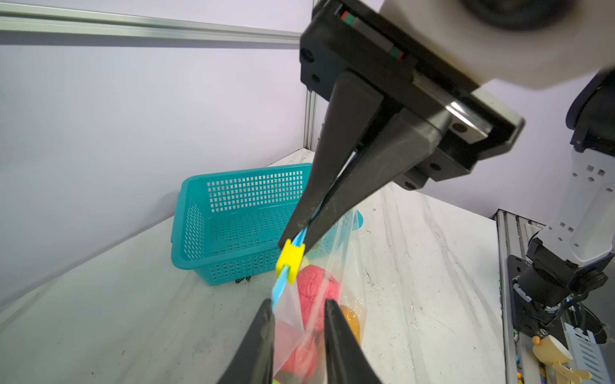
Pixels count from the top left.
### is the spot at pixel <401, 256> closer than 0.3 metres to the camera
no

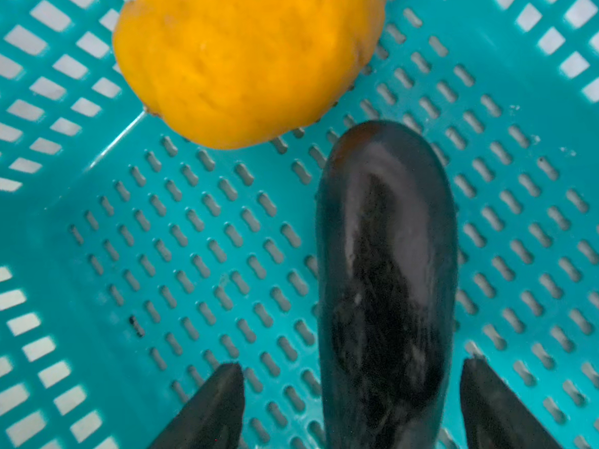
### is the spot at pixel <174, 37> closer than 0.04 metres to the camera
no

